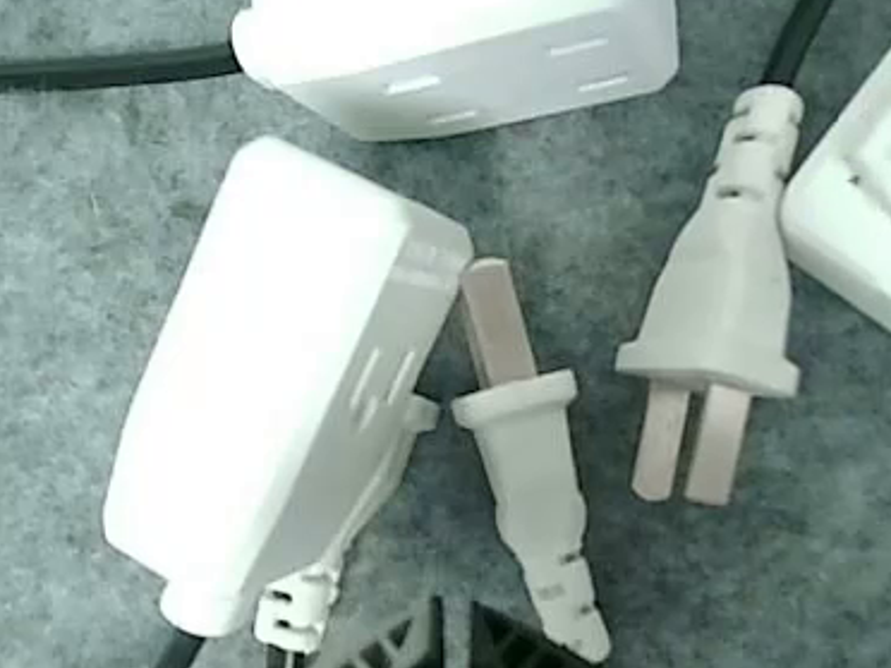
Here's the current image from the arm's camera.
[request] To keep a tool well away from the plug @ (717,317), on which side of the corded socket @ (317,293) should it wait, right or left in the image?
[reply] Left
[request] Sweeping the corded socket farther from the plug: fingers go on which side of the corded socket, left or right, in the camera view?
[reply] Right
